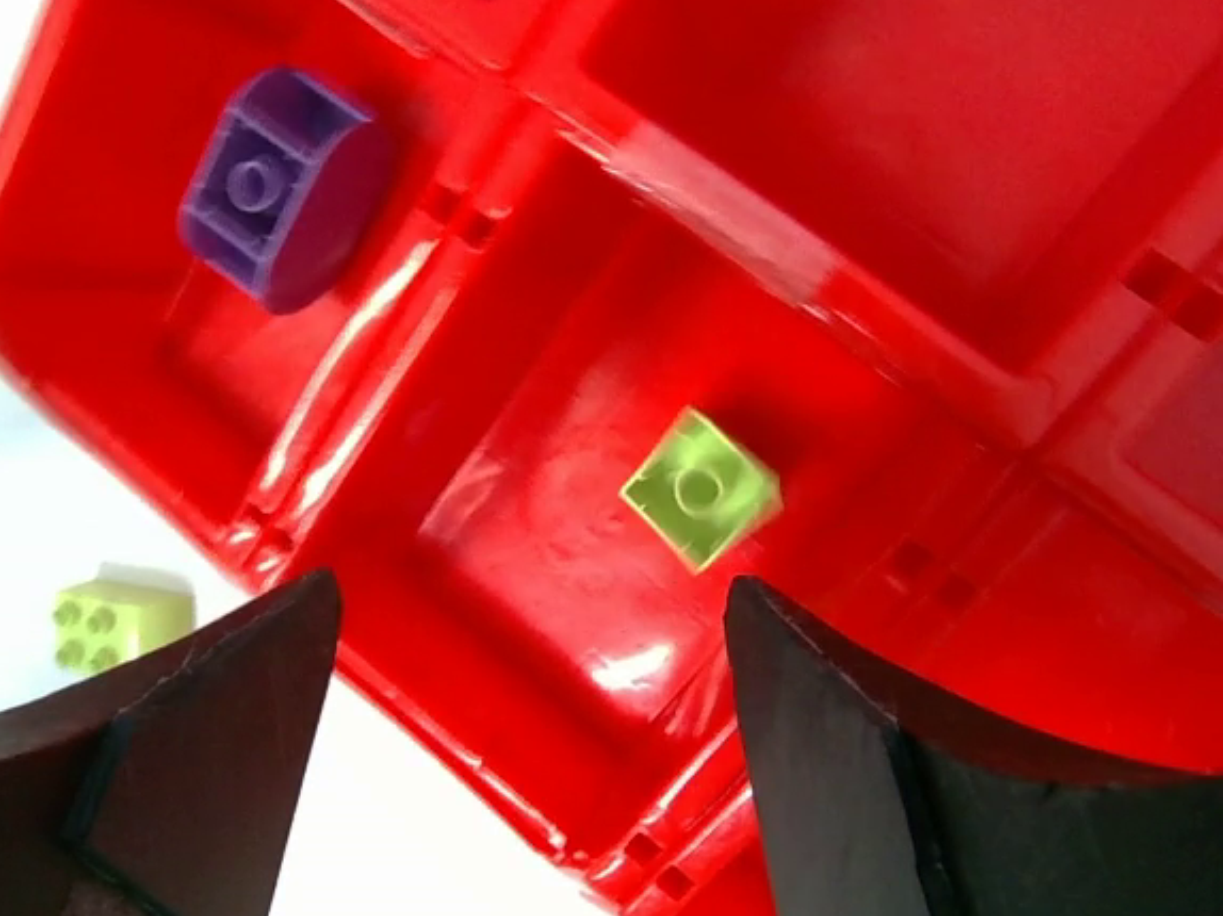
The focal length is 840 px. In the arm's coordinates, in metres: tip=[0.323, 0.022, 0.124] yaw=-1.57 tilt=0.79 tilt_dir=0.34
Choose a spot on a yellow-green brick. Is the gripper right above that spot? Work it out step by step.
Yellow-green brick: at (704, 493)
Spot straight below the gripper: (640, 517)
Offset right in the image ~ 0.017 m
Offset up in the image ~ 0.007 m
Image right, in the arm's axes = (cos(yaw), sin(yaw)) = (cos(-1.57), sin(-1.57)) = (0.001, -1.000)
Image up, in the arm's axes = (-sin(yaw), cos(yaw)) = (1.000, 0.001)
Move = offset right * image right + offset up * image up = 0.017 * (0.001, -1.000) + 0.007 * (1.000, 0.001) = (0.007, -0.017) m
New position = tip + move = (0.323, 0.022) + (0.007, -0.017) = (0.330, 0.005) m
Length of the move = sqrt(0.007**2 + (-0.017)**2) = 0.018 m
Lined up (within 0.02 m)? 0.018 < 0.02, so yes
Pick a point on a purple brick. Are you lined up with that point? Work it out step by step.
Purple brick: at (292, 180)
Spot straight below the gripper: (640, 517)
Offset right in the image ~ -0.089 m
Offset up in the image ~ 0.089 m
Image right, in the arm's axes = (cos(yaw), sin(yaw)) = (cos(-1.57), sin(-1.57)) = (0.001, -1.000)
Image up, in the arm's axes = (-sin(yaw), cos(yaw)) = (1.000, 0.001)
Move = offset right * image right + offset up * image up = -0.089 * (0.001, -1.000) + 0.089 * (1.000, 0.001) = (0.089, 0.089) m
New position = tip + move = (0.323, 0.022) + (0.089, 0.089) = (0.412, 0.111) m
Length of the move = sqrt(0.089**2 + 0.089**2) = 0.126 m
Lined up (within 0.02 m)? 0.126 >= 0.02, so no
